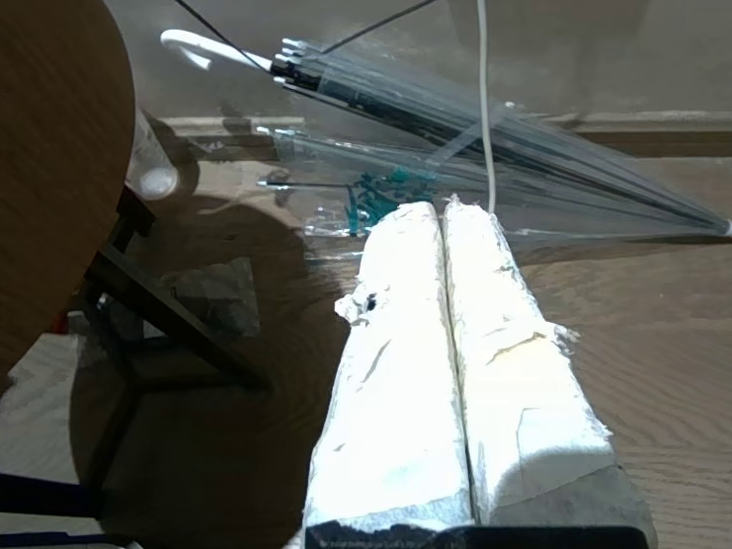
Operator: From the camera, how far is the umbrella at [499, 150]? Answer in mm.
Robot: 685mm.
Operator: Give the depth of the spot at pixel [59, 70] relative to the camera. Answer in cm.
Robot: 29.5cm.
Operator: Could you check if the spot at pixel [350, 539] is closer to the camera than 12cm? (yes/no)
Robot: Yes.
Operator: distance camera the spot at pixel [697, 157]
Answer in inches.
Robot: 31.7in.
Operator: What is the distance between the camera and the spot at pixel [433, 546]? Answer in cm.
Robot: 6.5cm.
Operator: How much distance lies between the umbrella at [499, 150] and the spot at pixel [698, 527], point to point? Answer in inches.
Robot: 17.9in.
